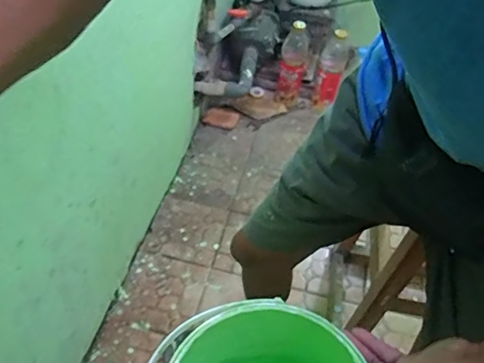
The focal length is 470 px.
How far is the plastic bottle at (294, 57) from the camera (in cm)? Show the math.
Endpoints: (298, 20), (288, 105)
Physical span ≈ 29.0 cm
Apparent span = √((298 - 288)² + (105 - 20)²) = 86 px
Distance = focal length × physical span / apparent span = 470 × 29.0 / 86 = 158.5 cm
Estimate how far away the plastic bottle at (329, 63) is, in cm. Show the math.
Endpoints: (344, 29), (318, 106)
Physical span ≈ 27.2 cm
Apparent span = √((344 - 318)² + (106 - 29)²) = 81 px
Distance = focal length × physical span / apparent span = 470 × 27.2 / 81 = 157.8 cm
